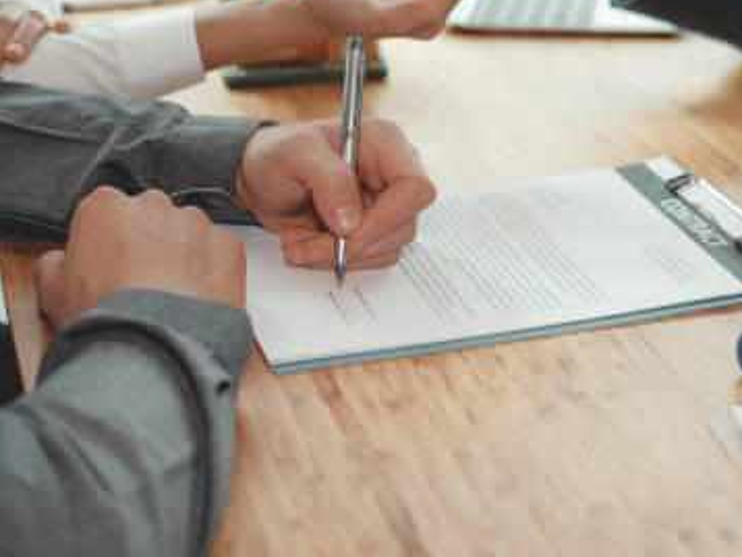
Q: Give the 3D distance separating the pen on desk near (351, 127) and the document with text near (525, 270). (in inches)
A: Around 4.8 inches.
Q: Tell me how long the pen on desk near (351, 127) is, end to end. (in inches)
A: 5.2 inches.
